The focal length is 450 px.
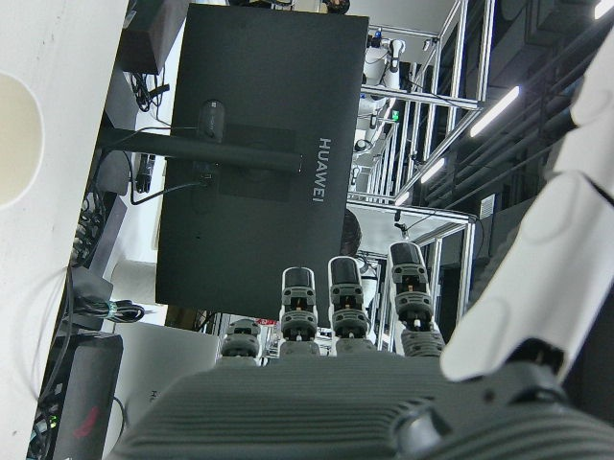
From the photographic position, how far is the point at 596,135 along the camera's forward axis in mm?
80

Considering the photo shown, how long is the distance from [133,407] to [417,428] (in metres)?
0.895

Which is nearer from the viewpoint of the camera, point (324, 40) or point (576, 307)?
point (576, 307)

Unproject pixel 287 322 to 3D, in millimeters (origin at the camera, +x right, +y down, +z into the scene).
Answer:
(-10, 43, 215)

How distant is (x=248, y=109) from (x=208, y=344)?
1.413ft

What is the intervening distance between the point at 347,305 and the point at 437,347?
5.7cm

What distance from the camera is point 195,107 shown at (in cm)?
76.0

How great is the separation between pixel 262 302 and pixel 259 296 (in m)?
0.011

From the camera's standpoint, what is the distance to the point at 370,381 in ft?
0.313

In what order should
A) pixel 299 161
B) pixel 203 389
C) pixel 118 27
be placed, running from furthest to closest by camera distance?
pixel 299 161, pixel 118 27, pixel 203 389

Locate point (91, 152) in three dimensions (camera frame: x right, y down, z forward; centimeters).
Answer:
(-27.1, -10.1, 55.7)

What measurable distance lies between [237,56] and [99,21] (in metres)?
0.259

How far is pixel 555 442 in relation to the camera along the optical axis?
0.067 m

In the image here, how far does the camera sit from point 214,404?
0.304 ft

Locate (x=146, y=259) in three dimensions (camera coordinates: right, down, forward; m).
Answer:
(-0.363, 0.059, 0.997)

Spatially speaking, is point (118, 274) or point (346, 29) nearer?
point (346, 29)

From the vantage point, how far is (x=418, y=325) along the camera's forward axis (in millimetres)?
194

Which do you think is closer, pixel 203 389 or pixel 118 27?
pixel 203 389

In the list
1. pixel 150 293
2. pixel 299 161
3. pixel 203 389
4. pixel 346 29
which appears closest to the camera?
pixel 203 389

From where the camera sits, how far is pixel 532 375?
7.1 cm

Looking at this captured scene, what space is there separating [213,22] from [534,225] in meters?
0.793

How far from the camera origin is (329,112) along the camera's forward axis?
29.06 inches

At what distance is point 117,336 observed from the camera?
787 mm
